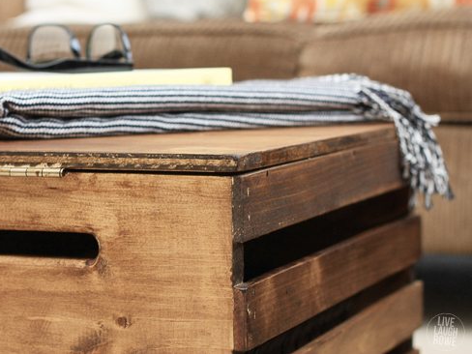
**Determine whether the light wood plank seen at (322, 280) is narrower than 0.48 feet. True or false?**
true

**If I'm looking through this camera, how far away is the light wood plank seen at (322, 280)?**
3.8 feet

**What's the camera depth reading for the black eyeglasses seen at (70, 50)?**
4.4 feet

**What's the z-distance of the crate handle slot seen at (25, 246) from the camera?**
3.8 feet

